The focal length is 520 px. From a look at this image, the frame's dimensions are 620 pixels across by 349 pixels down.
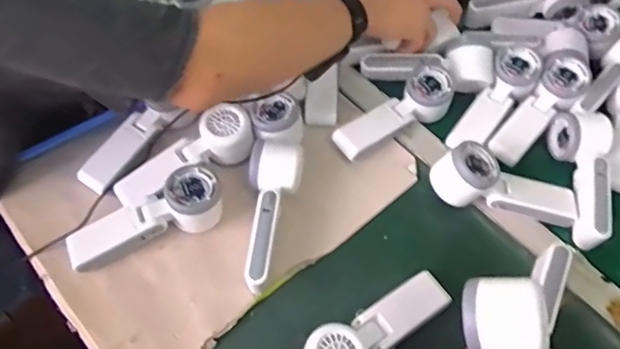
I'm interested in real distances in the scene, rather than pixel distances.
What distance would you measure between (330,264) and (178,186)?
18.3cm

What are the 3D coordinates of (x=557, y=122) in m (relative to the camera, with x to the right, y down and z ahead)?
(0.308, -0.065, 0.649)

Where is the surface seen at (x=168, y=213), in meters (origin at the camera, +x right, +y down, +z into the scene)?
(-0.151, 0.042, 0.556)

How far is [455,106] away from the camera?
68.2 cm

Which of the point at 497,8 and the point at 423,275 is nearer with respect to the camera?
the point at 423,275

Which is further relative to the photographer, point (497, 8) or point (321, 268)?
point (497, 8)

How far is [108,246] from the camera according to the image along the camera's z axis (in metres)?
0.537

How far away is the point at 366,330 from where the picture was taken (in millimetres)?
494

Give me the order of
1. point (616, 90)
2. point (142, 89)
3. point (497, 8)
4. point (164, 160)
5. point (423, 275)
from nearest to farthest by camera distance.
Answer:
point (142, 89), point (423, 275), point (164, 160), point (616, 90), point (497, 8)

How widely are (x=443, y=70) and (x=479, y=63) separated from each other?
6.2 cm

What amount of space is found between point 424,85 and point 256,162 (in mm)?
234

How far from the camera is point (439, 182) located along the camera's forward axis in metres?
0.583

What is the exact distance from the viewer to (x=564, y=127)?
0.641 meters

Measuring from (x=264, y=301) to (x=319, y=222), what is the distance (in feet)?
0.358

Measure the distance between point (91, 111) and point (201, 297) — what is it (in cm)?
27.0

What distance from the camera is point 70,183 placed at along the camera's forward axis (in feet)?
1.993

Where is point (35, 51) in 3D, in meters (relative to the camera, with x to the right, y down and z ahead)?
(-0.207, -0.093, 0.393)

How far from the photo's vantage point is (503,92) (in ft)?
2.209

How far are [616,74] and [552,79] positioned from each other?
0.093 meters

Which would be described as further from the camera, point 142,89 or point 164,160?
point 164,160

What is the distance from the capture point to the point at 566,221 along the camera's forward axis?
0.592m

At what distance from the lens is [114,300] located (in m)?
0.542

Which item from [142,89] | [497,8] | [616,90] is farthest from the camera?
[497,8]
